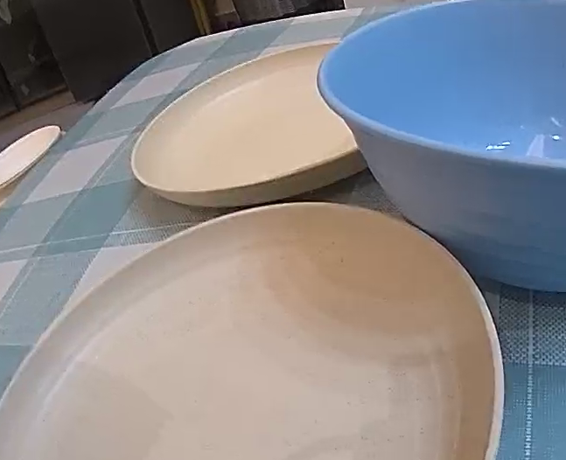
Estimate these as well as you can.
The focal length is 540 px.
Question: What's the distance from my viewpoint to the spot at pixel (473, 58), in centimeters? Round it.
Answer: I'd estimate 27cm.

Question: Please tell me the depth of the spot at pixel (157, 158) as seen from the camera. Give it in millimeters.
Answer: I'd say 386mm.

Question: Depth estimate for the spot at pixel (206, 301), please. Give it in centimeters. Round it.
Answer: I'd estimate 23cm.

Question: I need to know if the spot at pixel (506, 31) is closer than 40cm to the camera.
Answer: Yes

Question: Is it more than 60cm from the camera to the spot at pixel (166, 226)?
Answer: No

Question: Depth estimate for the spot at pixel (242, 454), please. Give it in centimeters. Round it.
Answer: Approximately 18cm.

